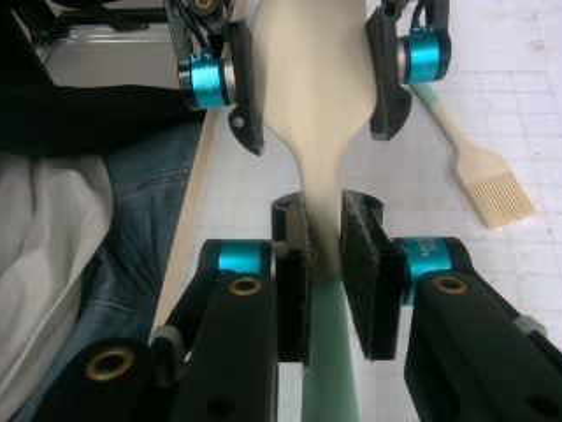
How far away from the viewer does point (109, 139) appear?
13.23 inches

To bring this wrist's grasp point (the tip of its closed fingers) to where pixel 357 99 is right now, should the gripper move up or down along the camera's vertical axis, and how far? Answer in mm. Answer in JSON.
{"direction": "up", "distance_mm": 38}

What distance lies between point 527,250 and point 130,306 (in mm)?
286

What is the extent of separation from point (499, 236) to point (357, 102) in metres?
0.162

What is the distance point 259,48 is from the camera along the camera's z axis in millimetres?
115

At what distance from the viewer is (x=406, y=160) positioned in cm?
25.3

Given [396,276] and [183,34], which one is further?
[183,34]

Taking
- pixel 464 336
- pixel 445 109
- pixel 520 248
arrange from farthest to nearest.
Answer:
pixel 445 109 > pixel 520 248 > pixel 464 336

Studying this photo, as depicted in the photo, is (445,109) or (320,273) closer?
(320,273)

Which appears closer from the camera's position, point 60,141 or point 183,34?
point 183,34

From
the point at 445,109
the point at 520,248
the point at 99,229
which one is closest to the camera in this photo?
the point at 520,248

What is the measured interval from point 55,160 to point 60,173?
18mm

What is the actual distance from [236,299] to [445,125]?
9.41 inches

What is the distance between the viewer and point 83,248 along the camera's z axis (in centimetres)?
29.5

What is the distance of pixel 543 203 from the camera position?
228mm

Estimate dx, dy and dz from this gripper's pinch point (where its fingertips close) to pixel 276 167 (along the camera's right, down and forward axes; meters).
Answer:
(-0.013, -0.036, 0.152)

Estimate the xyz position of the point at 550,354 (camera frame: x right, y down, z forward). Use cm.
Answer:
(4.1, 2.2, 5.8)

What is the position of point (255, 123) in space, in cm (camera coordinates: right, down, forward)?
(-0.7, -2.5, 11.0)

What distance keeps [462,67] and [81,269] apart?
12.95 inches

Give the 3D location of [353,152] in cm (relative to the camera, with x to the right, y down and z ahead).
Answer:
(5.0, -4.0, 26.2)

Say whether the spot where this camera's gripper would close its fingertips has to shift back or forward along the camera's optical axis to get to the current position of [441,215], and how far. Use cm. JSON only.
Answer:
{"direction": "forward", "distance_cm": 11.9}

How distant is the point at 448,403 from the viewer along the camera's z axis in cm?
6.3

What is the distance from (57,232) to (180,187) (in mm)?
105

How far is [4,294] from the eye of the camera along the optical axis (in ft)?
0.877

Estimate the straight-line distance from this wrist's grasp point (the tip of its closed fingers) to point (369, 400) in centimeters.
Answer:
12.2

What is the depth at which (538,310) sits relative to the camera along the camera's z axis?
199 mm

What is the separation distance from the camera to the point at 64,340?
282 mm
